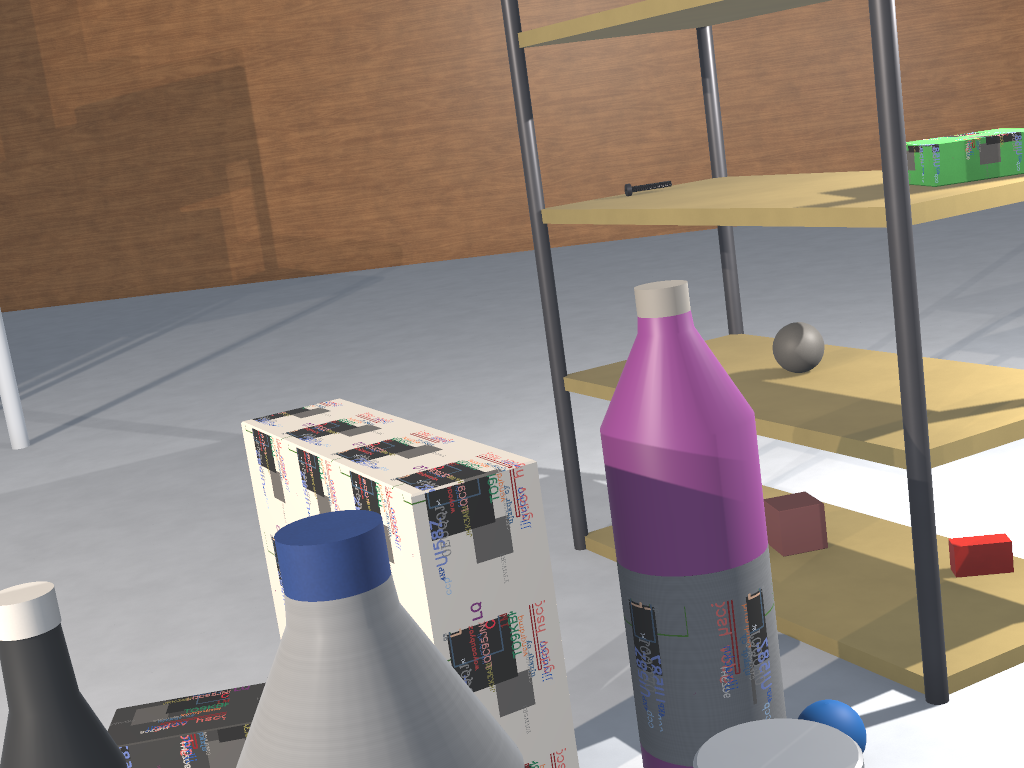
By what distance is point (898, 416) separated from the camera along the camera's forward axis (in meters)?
0.937

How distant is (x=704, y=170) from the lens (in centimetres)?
394.8

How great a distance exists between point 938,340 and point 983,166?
112.7cm

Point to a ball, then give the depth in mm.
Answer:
(798, 347), 1094 mm

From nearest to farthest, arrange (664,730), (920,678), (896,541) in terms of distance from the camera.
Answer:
(664,730), (920,678), (896,541)

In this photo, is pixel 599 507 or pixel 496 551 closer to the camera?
pixel 496 551

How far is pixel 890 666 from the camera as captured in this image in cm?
91.2

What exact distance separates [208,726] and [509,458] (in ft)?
1.340

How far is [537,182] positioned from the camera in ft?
3.947

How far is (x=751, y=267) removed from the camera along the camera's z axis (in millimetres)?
3041

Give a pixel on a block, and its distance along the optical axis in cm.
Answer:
(795, 523), 113.8 cm

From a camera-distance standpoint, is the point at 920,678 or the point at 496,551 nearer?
the point at 496,551

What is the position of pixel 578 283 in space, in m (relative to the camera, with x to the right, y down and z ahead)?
(0.160, -0.242, 3.186)

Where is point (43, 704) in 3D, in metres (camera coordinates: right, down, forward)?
(-0.215, 0.147, 0.607)

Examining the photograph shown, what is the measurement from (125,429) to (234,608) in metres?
1.014

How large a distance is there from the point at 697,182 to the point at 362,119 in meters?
2.985

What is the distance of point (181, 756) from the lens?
811mm

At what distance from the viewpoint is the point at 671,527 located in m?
0.725

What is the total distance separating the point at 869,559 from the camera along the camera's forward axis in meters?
1.108
